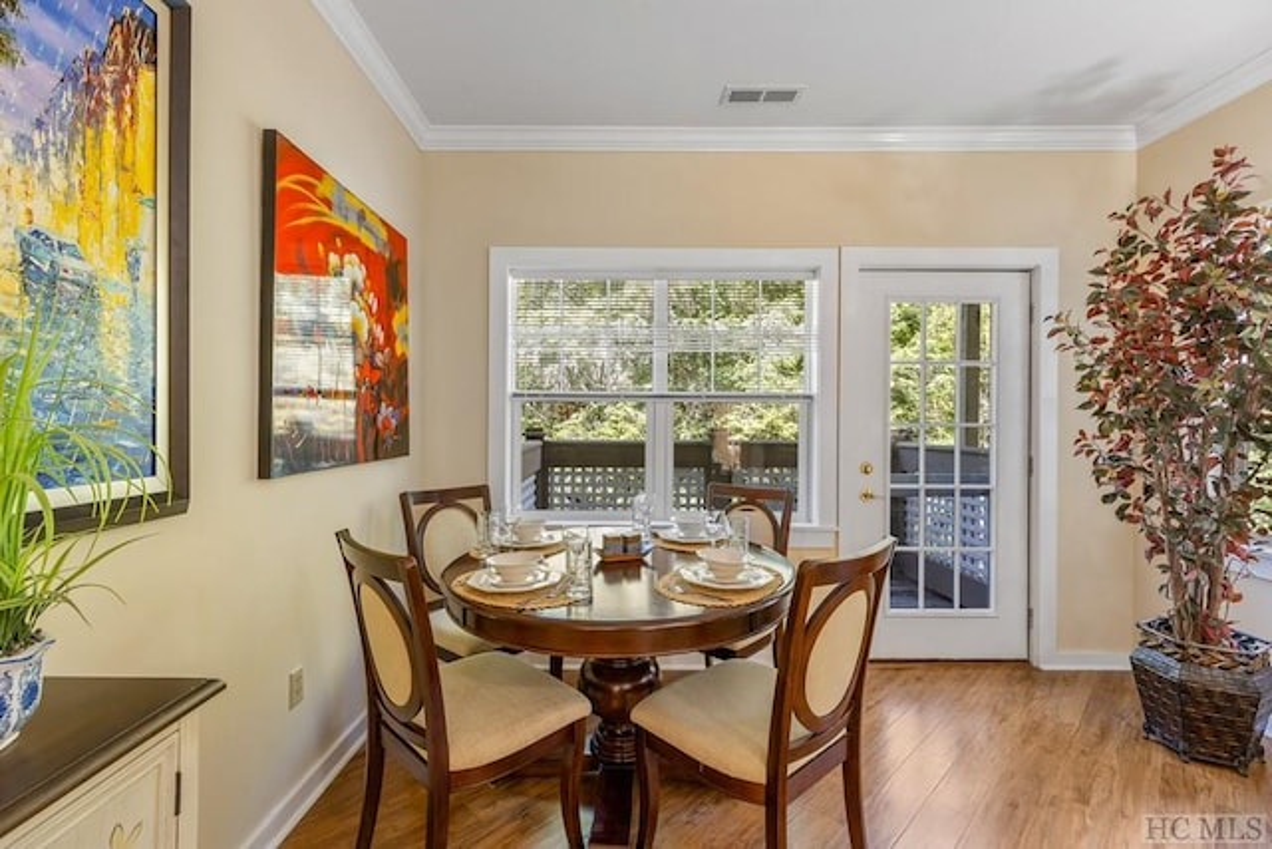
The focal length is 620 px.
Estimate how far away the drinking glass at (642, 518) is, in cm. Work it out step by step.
Opposite edges: (642, 491), (643, 547)
True size ~ 23.1 cm
Size in the image = sqrt((643 - 642)**2 + (547 - 491)**2) = 56 px
Distance from the camera = focal length * true size / size in the image = 620 * 23.1 / 56 = 255.8 cm
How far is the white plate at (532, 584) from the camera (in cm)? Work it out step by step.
Opposite edges: (466, 581), (559, 580)
True size ~ 28.4 cm
Size in the image = sqrt((559 - 466)**2 + (581 - 580)**2) = 93 px
Distance from the camera = focal length * true size / size in the image = 620 * 28.4 / 93 = 189.3 cm
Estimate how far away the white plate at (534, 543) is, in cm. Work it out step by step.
Opposite edges: (494, 545), (562, 537)
True size ~ 25.7 cm
Size in the image = sqrt((562 - 494)**2 + (545 - 537)**2) = 68 px
Distance from the camera = focal length * true size / size in the image = 620 * 25.7 / 68 = 234.3 cm
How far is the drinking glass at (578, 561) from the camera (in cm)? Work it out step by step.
Opposite edges: (579, 529), (579, 603)
True size ~ 23.1 cm
Size in the image = 603 - 529 = 74 px
Distance from the camera = focal length * true size / size in the image = 620 * 23.1 / 74 = 193.5 cm
